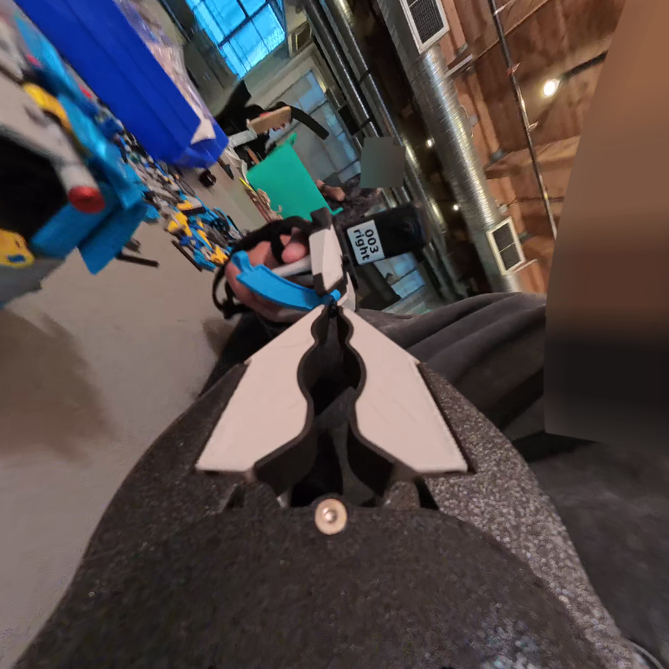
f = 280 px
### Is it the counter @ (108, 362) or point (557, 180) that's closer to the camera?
counter @ (108, 362)

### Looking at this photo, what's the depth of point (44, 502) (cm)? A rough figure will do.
12

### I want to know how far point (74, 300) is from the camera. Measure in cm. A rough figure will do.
19

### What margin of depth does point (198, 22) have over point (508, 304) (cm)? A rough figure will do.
414

